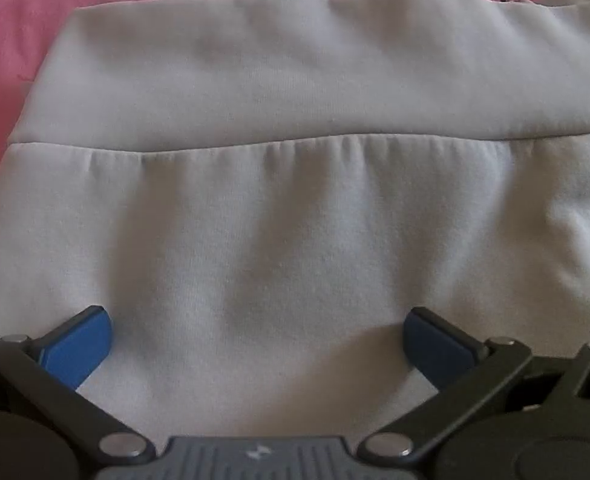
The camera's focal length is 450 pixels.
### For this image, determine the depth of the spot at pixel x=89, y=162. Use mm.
About 159 millimetres.

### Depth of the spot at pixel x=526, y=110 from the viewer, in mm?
About 163 millimetres.

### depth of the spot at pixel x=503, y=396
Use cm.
About 8 centimetres.

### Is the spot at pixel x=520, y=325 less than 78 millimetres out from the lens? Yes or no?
No.

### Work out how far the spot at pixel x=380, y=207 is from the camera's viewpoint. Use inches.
About 6 inches.

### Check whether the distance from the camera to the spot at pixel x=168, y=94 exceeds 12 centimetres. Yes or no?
Yes.

